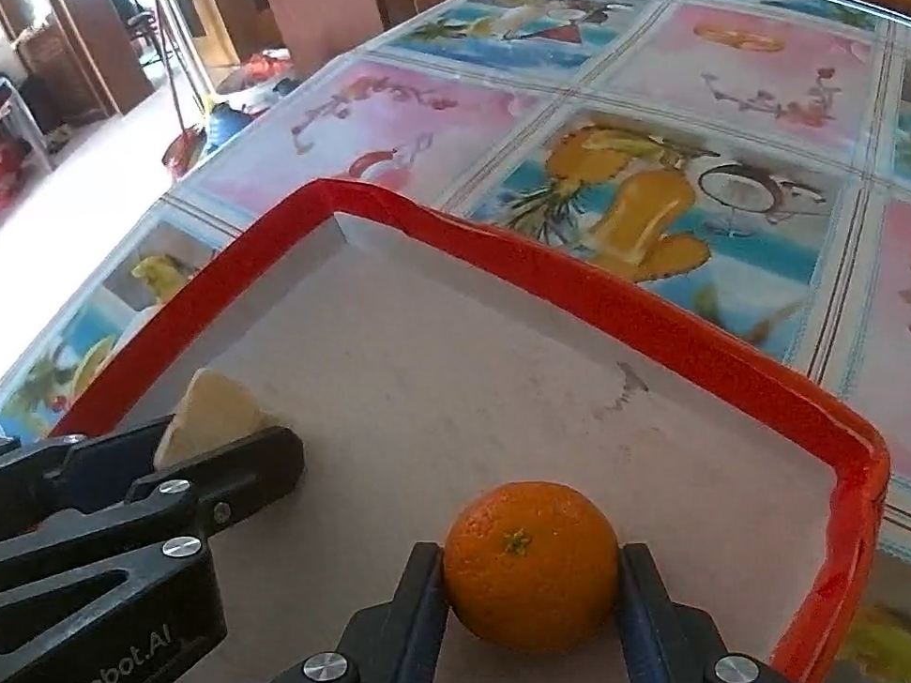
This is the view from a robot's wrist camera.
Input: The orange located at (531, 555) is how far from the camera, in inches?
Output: Approx. 4.1 inches
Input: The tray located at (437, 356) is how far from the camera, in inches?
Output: Approx. 6.6 inches
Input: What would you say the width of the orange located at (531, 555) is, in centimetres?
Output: Approx. 3.4 centimetres
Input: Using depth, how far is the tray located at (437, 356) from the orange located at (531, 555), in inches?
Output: Approx. 3.2 inches
